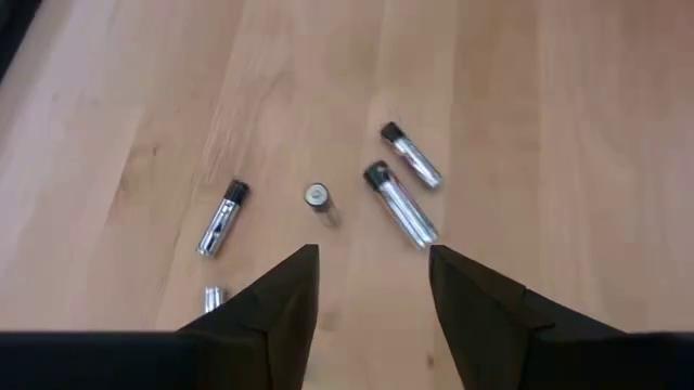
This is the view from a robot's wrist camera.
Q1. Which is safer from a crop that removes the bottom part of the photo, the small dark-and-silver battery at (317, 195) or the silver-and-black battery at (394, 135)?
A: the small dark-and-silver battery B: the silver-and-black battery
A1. B

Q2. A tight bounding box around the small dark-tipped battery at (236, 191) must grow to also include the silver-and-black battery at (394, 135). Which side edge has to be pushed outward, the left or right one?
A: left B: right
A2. B

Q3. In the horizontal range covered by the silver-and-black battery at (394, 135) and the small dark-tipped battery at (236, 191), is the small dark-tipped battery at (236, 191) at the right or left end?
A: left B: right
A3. A

